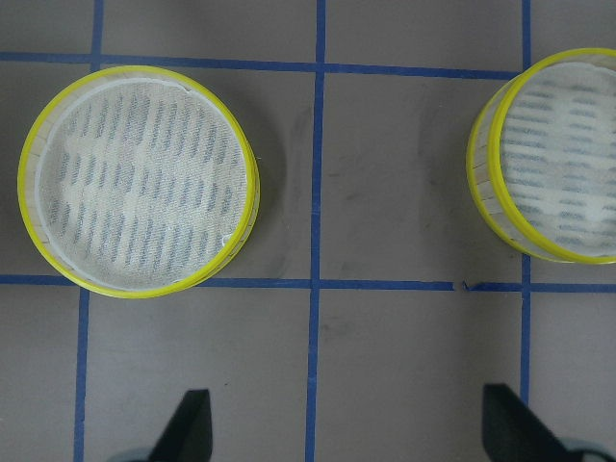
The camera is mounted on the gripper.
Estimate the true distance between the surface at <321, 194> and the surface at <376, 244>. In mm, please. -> They're about 82 millimetres apart.
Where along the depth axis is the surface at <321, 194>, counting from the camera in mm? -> The depth is 487 millimetres.
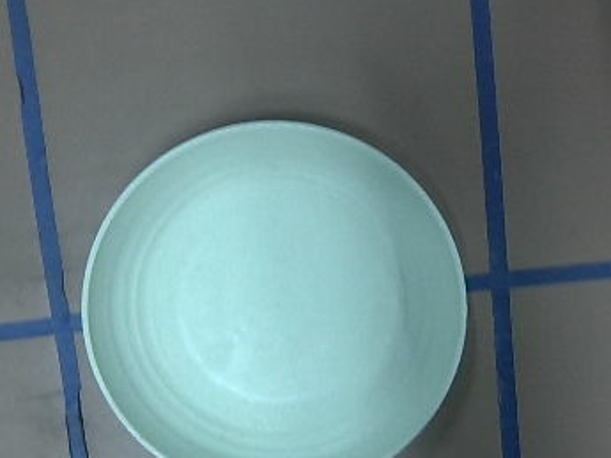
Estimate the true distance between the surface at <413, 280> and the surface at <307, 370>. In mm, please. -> They're about 78 millimetres apart.
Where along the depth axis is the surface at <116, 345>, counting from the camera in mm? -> The depth is 448 millimetres.
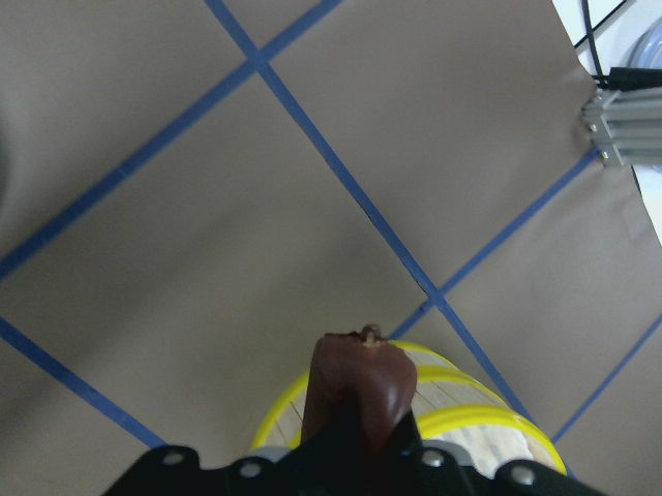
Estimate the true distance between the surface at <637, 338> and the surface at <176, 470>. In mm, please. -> They're about 573 millimetres apart.
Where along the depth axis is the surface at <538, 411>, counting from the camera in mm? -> The depth is 500 millimetres.
